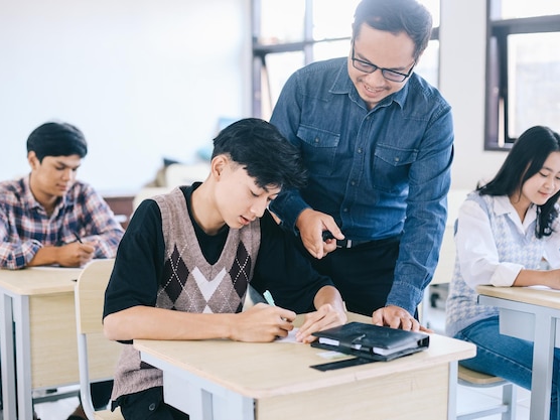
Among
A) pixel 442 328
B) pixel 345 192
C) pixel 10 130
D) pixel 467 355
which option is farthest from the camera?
pixel 10 130

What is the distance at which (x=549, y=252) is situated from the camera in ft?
9.15

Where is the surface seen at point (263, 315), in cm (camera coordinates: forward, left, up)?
(165, 3, -22)

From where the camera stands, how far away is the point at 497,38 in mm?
5064

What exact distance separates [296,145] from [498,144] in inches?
131

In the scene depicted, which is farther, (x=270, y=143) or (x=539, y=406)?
(x=539, y=406)

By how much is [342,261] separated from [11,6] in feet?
15.8

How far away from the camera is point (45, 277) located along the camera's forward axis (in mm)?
2675

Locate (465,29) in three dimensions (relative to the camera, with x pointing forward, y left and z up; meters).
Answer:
(5.19, -1.19, 1.15)

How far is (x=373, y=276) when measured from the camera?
2108mm

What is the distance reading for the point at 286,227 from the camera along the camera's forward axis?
2.04 meters

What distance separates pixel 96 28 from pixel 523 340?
16.3 feet

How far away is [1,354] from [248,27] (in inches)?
204

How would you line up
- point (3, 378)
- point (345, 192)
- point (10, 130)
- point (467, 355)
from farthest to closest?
point (10, 130)
point (3, 378)
point (345, 192)
point (467, 355)

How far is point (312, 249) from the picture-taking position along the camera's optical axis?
1.87 m

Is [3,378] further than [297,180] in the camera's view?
Yes

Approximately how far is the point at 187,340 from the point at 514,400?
1.45m

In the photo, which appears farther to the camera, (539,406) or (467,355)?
(539,406)

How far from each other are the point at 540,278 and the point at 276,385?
1.30m

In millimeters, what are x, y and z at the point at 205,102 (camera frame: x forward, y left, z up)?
(7148, 653, 950)

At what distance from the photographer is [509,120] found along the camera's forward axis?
512 centimetres

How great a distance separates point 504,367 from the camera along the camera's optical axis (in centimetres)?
243

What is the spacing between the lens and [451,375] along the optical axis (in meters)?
1.63
